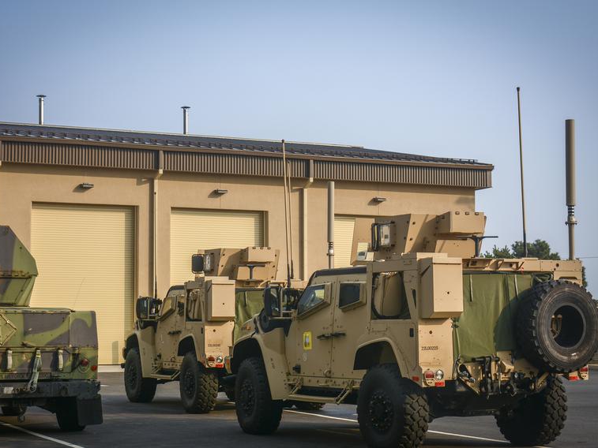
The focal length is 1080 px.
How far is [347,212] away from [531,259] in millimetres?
24516

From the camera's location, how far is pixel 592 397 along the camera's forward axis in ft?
72.5

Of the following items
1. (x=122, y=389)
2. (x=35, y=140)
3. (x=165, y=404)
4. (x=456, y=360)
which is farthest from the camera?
(x=35, y=140)

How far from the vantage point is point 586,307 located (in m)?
13.1

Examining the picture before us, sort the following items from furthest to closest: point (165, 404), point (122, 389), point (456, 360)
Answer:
point (122, 389) > point (165, 404) > point (456, 360)

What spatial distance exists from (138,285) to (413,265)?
2416cm

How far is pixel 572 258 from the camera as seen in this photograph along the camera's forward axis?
55.9 feet

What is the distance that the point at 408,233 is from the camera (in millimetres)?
15132

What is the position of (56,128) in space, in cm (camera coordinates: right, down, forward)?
(-1002, -393, 4435)

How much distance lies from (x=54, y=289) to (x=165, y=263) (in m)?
3.75

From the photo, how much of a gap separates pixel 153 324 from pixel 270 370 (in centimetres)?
704

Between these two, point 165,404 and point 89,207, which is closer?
point 165,404

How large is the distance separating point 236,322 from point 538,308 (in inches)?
329

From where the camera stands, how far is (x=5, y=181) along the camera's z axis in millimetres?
34259

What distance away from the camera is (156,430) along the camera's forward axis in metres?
16.0

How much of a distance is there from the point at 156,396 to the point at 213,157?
46.7 feet

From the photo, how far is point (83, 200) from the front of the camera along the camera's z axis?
3509 cm

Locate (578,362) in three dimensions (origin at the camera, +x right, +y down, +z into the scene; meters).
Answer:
(3.37, 1.67, 12.98)

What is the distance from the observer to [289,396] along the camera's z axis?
600 inches

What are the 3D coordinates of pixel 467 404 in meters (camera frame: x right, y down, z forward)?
(2.02, 2.17, 12.96)

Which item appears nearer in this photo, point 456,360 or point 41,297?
point 456,360

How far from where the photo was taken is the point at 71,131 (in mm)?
43948
